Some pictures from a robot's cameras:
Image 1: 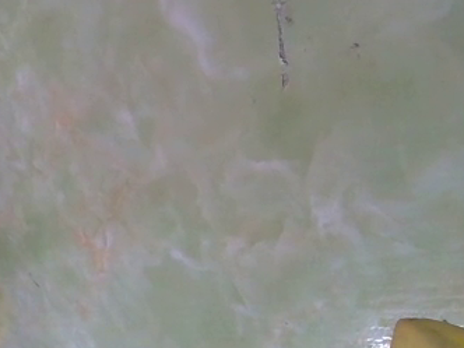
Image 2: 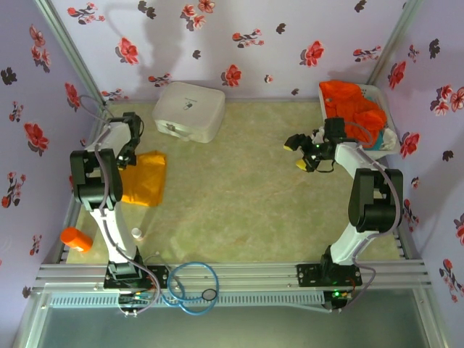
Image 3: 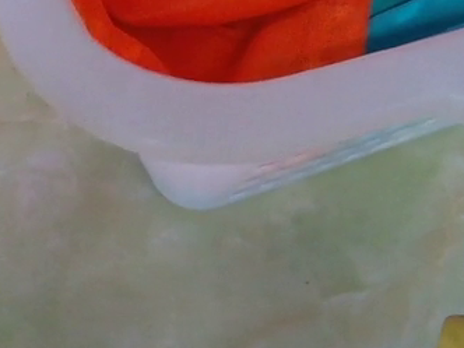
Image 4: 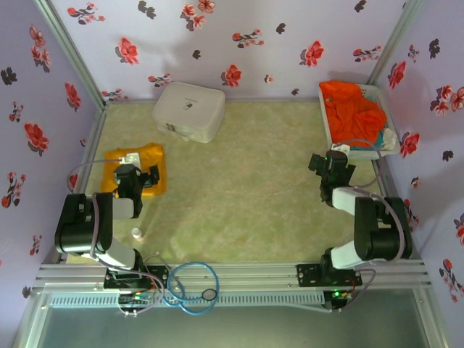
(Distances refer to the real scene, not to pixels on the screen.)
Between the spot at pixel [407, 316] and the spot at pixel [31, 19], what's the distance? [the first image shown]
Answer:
About 20.1 centimeters
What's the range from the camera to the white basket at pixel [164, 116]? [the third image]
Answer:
About 8.2 centimeters
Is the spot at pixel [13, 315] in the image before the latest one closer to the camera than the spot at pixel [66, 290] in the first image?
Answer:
Yes
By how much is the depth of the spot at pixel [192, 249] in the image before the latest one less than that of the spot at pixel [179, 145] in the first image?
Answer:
2.8 centimeters
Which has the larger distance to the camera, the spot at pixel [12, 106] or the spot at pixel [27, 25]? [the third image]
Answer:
The spot at pixel [12, 106]
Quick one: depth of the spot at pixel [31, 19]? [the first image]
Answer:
About 24.6 centimeters
